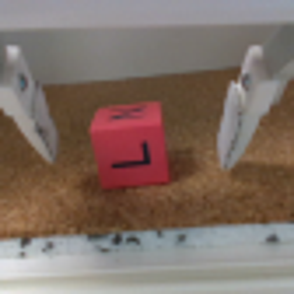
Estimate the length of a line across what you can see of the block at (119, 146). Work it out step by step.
Actual size: about 3.2 cm
Endpoints: (96, 150), (162, 141)
Size in the image = sqrt((162 - 96)^2 + (150 - 141)^2) = 67 px
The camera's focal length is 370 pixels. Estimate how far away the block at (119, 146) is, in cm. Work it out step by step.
Depth = focal length * actual size / size in the image = 370 * 3.2 / 67 = 17.7 cm
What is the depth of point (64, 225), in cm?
16.3
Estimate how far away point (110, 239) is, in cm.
15.9
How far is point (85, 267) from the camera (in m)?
0.155
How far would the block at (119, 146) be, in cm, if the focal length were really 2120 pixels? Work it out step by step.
Depth = focal length * actual size / size in the image = 2120 * 3.2 / 67 = 101.3 cm
